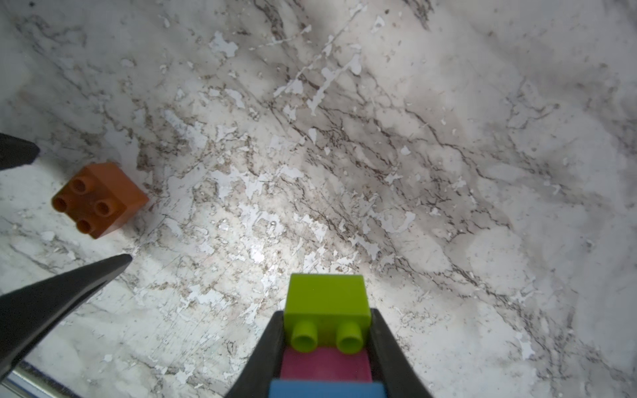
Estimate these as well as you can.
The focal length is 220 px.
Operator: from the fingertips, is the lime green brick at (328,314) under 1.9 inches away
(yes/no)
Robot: yes
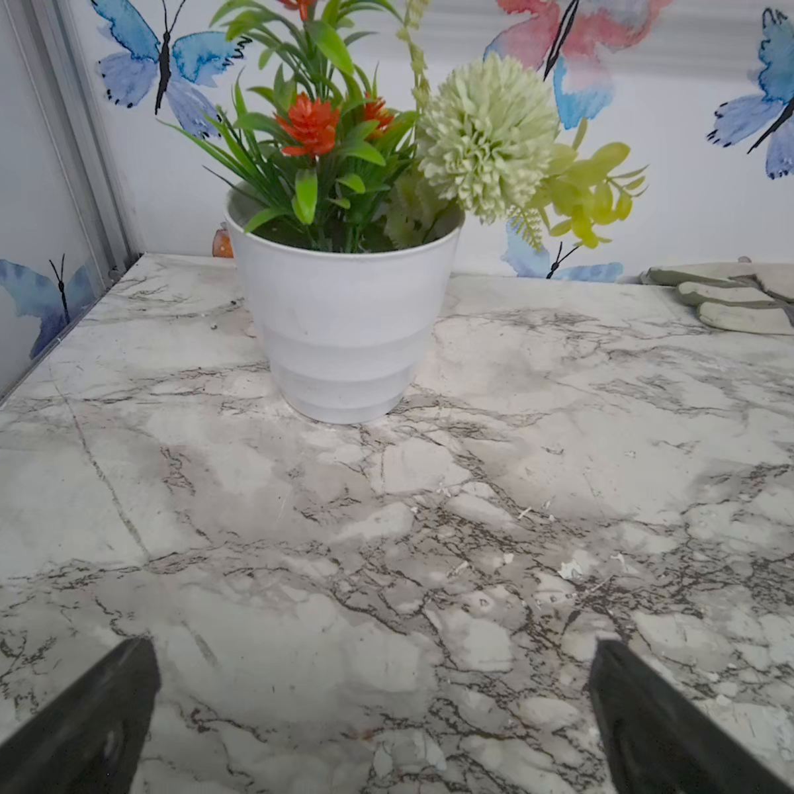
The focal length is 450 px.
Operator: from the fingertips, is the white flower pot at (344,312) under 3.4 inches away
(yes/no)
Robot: no
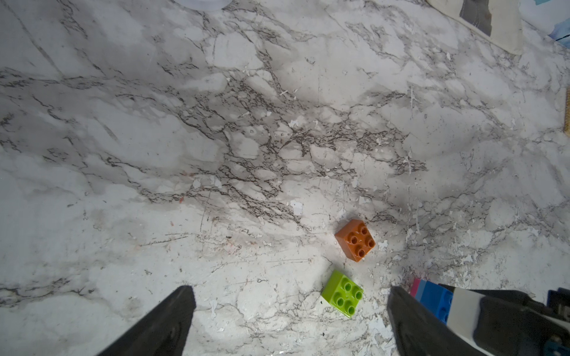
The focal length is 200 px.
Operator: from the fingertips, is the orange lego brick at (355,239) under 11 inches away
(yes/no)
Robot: yes
